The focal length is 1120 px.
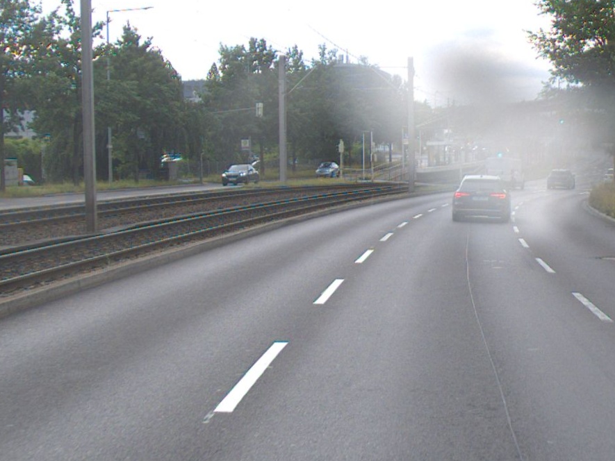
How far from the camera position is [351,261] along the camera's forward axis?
19315mm

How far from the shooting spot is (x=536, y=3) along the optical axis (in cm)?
4833

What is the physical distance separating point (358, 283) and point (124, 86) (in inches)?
2247

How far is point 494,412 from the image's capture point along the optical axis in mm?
7365

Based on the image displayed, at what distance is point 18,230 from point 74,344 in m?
15.4

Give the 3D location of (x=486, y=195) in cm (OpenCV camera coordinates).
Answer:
(537, -100, 3348)

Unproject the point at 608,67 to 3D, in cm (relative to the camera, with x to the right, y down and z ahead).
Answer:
(1341, -695, 4884)

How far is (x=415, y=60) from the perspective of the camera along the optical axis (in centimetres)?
6568

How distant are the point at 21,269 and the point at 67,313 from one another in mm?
6470

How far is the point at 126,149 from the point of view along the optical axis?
79889 millimetres

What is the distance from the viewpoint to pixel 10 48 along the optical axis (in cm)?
5820

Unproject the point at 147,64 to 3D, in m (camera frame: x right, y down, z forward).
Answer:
(-10.92, -10.90, 79.11)

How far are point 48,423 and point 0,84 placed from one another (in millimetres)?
53685

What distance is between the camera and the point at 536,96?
4774cm

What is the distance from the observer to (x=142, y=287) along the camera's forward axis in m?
14.9

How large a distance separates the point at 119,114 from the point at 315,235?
47365mm

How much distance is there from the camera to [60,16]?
198 ft

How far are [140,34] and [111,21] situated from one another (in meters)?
9.32
